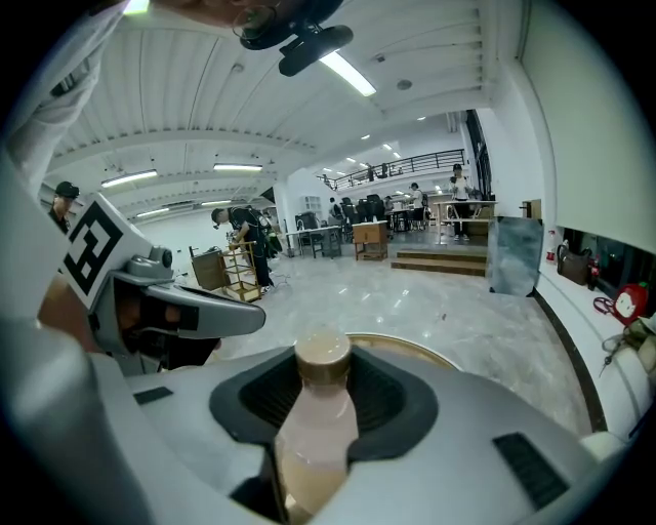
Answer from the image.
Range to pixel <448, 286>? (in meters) Approximately 1.509 m.
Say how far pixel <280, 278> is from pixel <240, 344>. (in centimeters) It's about 171.7 cm.
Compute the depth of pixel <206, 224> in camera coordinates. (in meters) It's 4.352 m away.
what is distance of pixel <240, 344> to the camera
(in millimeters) 1117 mm or so.
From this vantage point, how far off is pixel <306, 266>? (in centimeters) It's 337.8 cm away.
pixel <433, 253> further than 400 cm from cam no
